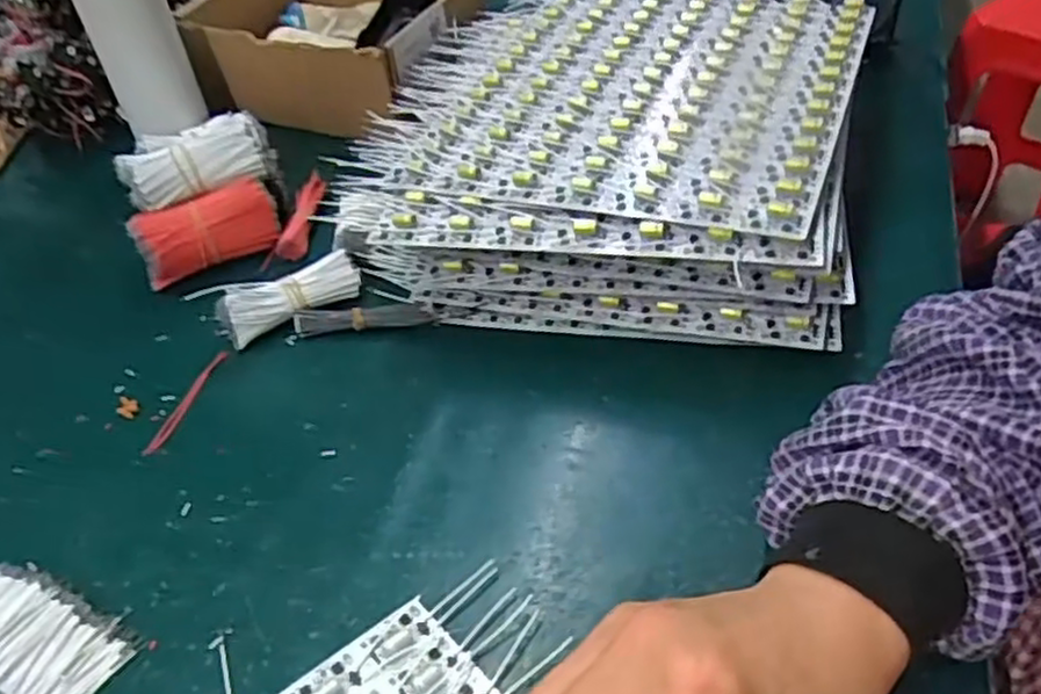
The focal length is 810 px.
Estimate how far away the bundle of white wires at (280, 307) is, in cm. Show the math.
Edges: (220, 325), (353, 263)
Physical span ≈ 9.3 cm
Span in pixels = √((353 − 220)² + (325 − 263)²) = 147 px
Distance from the camera = focal length × physical span ÷ span in pixels = 810 × 9.3 ÷ 147 = 51.2 cm
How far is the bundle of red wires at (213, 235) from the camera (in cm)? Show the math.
Edges: (140, 255), (276, 204)
Physical span ≈ 9.8 cm
Span in pixels = √((276 − 140)² + (255 − 204)²) = 145 px
Distance from the camera = focal length × physical span ÷ span in pixels = 810 × 9.8 ÷ 145 = 54.7 cm
